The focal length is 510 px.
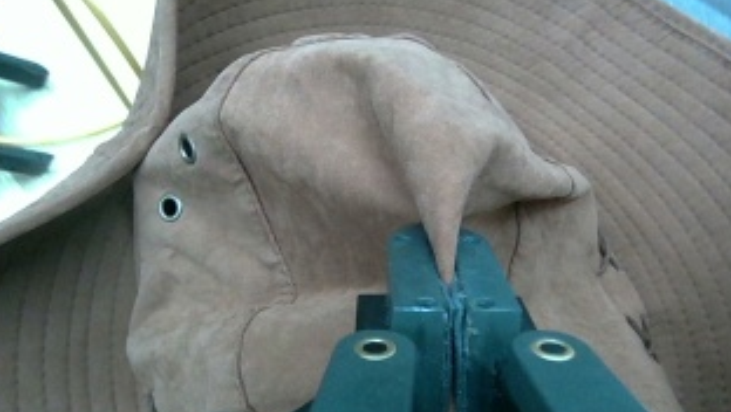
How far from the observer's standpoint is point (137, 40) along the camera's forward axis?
52.0 centimetres

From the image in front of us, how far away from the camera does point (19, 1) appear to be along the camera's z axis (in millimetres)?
543

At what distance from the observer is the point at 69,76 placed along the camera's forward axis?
50.0cm

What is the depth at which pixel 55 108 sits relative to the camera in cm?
48.1

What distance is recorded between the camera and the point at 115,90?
0.487 metres

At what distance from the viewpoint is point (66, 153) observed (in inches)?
17.94
